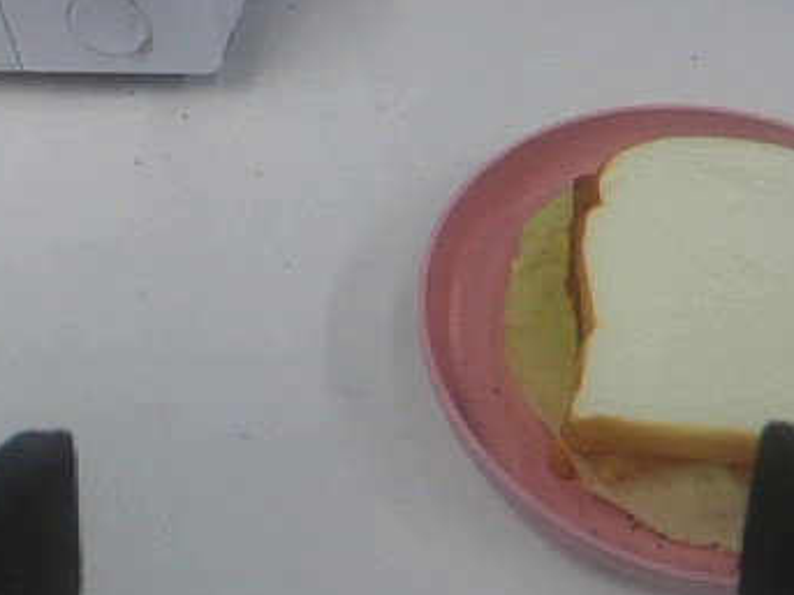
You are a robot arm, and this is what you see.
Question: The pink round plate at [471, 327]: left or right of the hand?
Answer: Right.

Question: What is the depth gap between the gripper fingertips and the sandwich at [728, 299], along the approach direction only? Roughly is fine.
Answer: 10 inches.

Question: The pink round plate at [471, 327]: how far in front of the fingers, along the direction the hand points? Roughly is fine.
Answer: 12 inches.

